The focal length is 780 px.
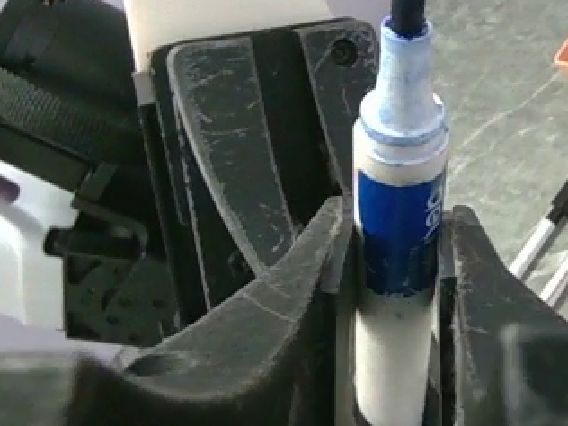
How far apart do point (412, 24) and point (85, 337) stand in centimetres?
28.0

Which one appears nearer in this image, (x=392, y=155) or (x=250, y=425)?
(x=250, y=425)

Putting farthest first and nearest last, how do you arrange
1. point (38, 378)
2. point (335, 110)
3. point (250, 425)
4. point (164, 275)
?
point (164, 275) > point (335, 110) > point (250, 425) > point (38, 378)

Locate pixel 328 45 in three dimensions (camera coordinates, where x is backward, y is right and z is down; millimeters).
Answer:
(-208, 12, -45)

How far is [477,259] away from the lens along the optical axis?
0.108 meters

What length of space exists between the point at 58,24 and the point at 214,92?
0.100 metres

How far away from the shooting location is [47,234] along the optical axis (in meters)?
0.326

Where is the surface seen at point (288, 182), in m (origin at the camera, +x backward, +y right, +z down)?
(-0.203, 0.002, -0.008)

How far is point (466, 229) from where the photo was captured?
123 mm

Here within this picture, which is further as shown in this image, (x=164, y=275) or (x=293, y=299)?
(x=164, y=275)

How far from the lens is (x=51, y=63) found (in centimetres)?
27.8

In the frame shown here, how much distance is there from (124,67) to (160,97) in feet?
0.255

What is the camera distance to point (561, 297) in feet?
1.532

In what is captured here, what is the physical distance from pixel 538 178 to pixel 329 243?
0.453 meters

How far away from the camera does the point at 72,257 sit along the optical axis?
1.064ft

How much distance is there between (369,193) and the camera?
0.119m

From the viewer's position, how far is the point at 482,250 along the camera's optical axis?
0.112m

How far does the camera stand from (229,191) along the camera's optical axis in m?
0.198

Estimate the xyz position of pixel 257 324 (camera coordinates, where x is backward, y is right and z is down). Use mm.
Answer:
(-92, -2, 12)

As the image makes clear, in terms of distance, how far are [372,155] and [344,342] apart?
27mm

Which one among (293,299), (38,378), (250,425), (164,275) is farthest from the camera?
(164,275)

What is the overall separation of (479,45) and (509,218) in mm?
218
